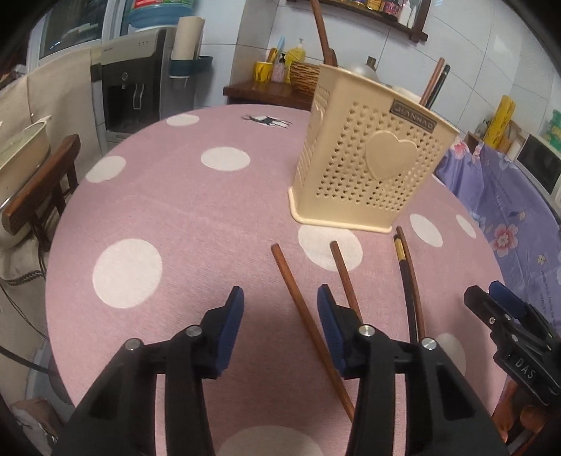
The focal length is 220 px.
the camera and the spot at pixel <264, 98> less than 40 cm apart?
No
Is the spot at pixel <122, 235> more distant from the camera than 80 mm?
Yes
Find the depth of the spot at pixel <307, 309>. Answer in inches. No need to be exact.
6 in
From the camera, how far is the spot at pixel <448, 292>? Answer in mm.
204 mm
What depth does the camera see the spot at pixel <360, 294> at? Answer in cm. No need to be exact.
18 cm
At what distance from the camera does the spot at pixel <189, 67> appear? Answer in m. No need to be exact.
0.50 m
